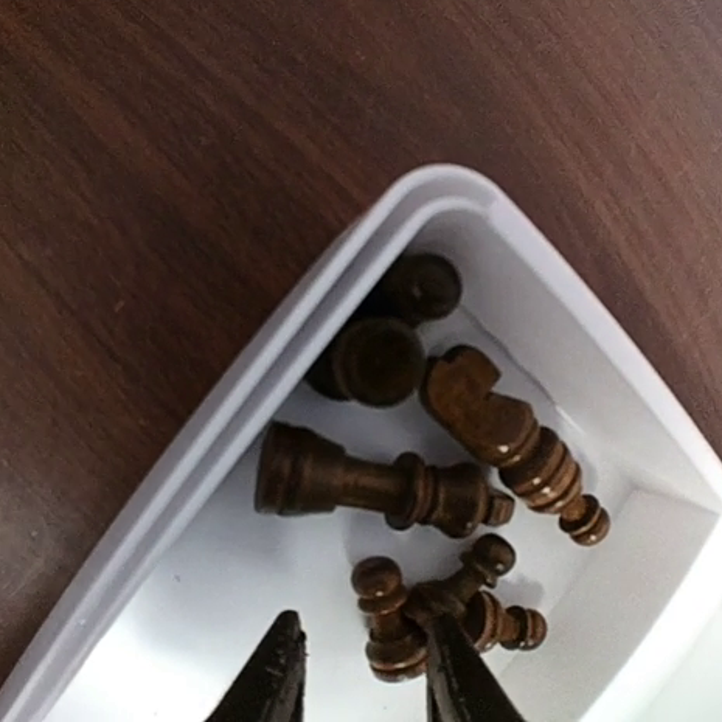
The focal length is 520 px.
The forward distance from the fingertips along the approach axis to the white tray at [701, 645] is 29mm.
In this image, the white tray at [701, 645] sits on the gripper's right.
